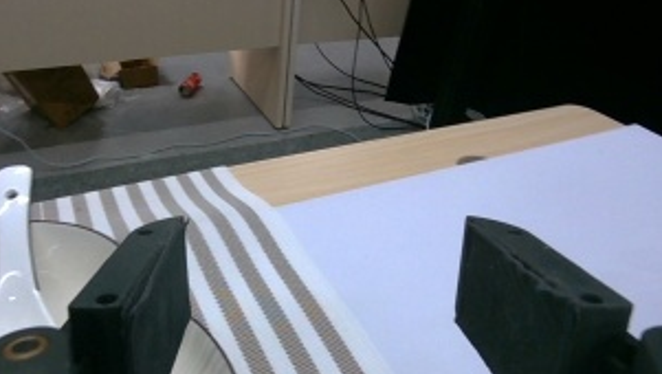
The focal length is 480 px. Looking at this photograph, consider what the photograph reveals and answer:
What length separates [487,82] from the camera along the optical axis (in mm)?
1633

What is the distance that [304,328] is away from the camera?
0.277 m

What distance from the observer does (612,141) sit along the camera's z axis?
0.532 meters

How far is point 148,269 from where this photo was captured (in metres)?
0.077

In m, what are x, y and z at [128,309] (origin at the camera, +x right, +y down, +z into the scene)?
(-0.029, 0.018, 0.066)

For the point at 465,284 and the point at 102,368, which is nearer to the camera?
the point at 102,368

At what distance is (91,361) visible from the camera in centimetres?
6.4

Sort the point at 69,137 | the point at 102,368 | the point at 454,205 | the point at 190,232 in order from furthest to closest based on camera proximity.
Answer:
the point at 69,137 → the point at 454,205 → the point at 190,232 → the point at 102,368

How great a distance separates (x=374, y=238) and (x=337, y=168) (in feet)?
0.428

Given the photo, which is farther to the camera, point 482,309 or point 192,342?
point 192,342

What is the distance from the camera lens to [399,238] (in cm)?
35.7

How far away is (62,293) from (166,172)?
1420 mm

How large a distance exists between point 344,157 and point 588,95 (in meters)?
1.126

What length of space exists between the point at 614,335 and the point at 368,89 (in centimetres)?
223.2

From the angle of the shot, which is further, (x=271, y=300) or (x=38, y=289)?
(x=271, y=300)

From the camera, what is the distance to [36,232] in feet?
0.709

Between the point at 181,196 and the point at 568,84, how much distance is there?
1.308 meters

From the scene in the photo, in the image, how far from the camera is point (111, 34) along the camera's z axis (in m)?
1.405

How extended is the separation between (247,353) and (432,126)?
155.5cm

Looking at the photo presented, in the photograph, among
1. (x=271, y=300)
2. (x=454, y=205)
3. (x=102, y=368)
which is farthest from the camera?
(x=454, y=205)

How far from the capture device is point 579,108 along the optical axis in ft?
2.134

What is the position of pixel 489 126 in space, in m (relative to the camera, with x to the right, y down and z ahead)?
(0.184, -0.070, 0.584)

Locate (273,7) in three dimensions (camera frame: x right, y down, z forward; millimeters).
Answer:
(-195, -597, 1618)
